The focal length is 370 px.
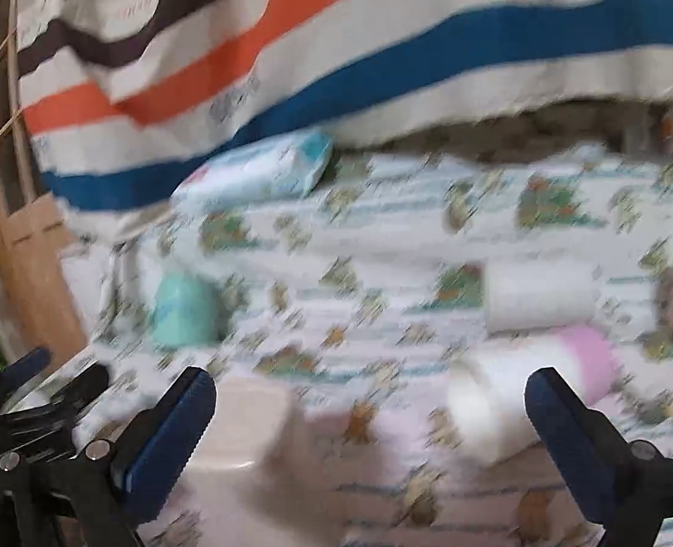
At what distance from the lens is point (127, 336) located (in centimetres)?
53.8

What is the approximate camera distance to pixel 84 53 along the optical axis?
1.340ft

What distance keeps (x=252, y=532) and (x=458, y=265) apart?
346 millimetres

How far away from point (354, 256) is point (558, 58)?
0.329 meters

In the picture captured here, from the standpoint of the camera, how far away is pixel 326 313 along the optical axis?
1.567 feet

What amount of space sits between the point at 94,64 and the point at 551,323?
2.353 feet

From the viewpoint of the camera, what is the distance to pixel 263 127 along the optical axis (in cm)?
50.7

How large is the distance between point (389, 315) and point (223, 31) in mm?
453

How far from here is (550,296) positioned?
30.2cm

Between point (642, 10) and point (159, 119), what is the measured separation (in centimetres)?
63.1

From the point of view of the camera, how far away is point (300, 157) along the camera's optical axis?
41.6cm

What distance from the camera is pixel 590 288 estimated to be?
0.288m

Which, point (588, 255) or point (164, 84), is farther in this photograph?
point (164, 84)

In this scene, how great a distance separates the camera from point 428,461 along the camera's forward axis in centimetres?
23.3

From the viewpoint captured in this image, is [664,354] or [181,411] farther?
[664,354]

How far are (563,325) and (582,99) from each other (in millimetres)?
362

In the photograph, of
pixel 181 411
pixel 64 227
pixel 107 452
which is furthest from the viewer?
pixel 64 227

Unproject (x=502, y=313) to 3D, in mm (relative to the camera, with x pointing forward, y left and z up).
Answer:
(317, -152, -38)

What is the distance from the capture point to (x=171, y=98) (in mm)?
469

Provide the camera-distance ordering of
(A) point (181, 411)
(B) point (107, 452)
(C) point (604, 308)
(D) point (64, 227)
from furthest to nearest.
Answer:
(D) point (64, 227), (C) point (604, 308), (A) point (181, 411), (B) point (107, 452)

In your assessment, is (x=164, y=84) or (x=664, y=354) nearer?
(x=664, y=354)

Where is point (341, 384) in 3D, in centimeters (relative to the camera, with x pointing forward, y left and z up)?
(33.9, -0.3, -10.4)

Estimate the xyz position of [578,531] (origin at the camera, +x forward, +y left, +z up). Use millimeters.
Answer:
(142, -134, -152)
